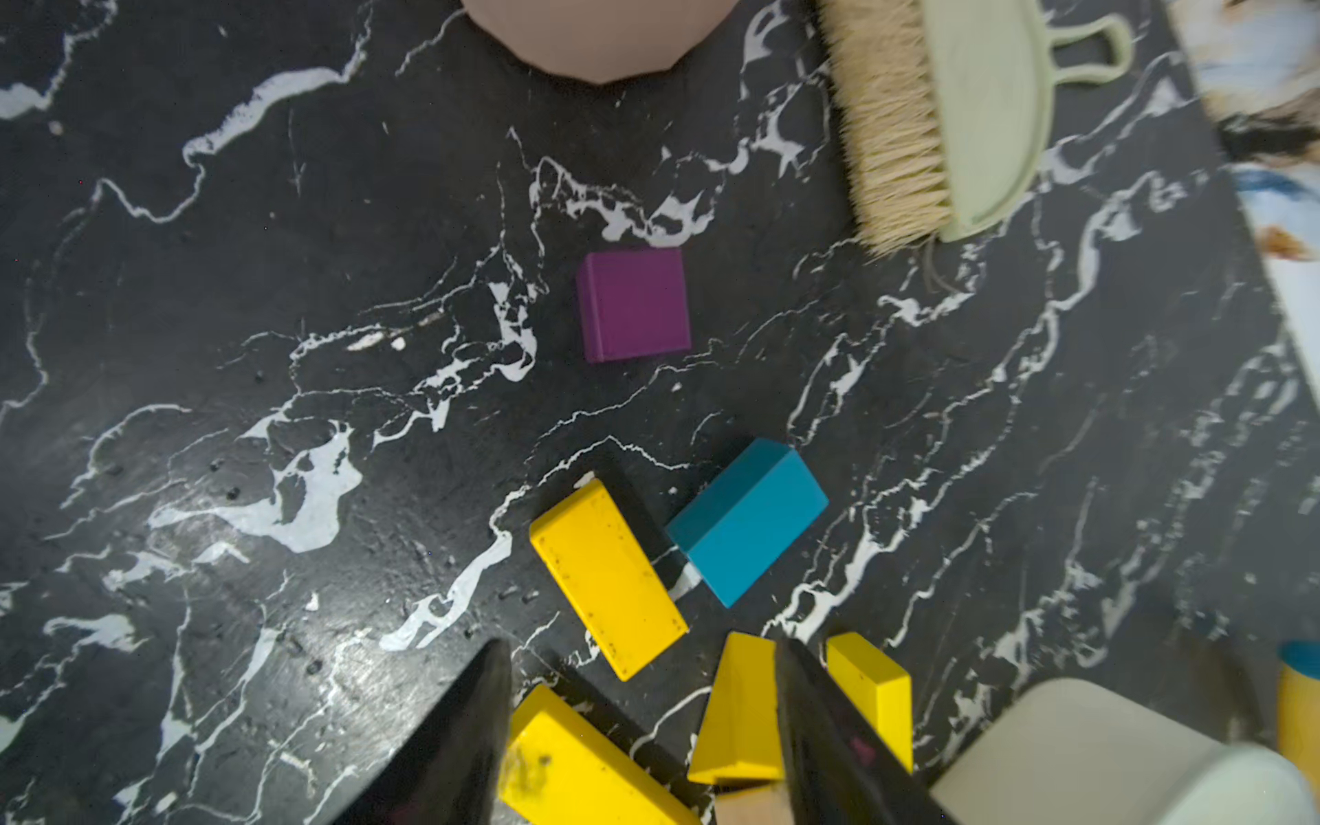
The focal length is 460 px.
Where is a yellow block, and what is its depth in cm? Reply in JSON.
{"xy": [584, 542], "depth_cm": 15.1}
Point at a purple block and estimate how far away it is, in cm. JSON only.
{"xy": [630, 284], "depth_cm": 13.4}
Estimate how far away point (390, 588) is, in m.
0.151
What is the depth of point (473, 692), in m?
0.074
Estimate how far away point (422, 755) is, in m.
0.060
